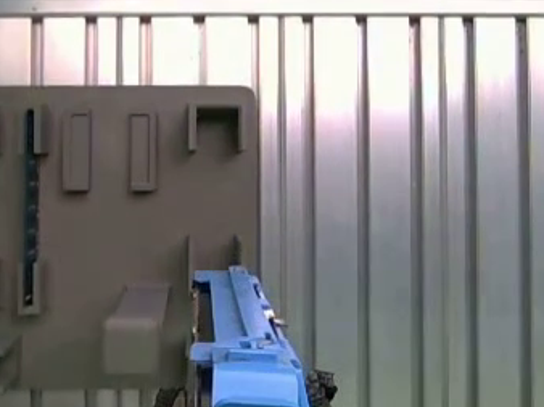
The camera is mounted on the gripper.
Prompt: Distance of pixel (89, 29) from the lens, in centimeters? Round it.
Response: 44 centimeters

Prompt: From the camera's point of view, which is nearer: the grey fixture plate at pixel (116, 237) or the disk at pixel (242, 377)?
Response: the disk

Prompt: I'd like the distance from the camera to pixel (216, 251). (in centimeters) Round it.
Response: 46 centimeters

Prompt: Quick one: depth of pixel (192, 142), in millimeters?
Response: 414 millimeters

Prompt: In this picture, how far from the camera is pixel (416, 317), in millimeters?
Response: 487 millimeters

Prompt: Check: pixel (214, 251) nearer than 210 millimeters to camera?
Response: no

